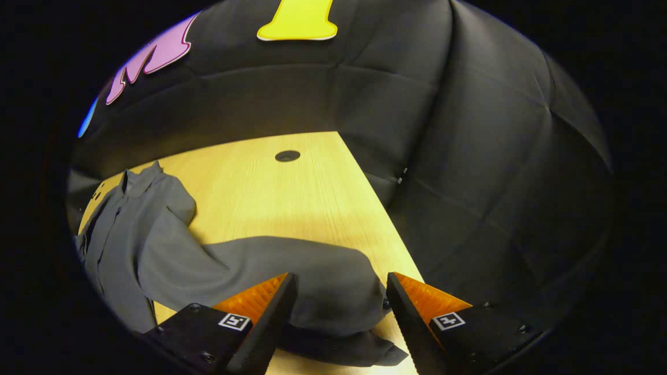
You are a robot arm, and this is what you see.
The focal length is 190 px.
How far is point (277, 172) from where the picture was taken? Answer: 321 millimeters
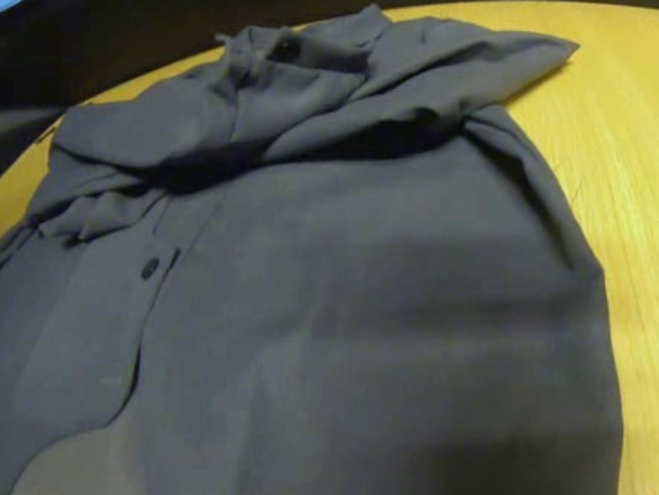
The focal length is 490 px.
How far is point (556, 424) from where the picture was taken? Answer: 132 millimeters
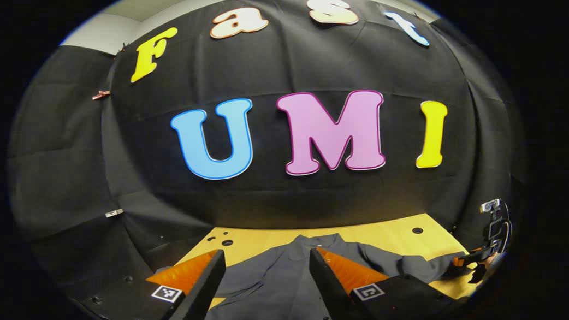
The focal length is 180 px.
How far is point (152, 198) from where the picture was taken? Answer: 670 millimeters
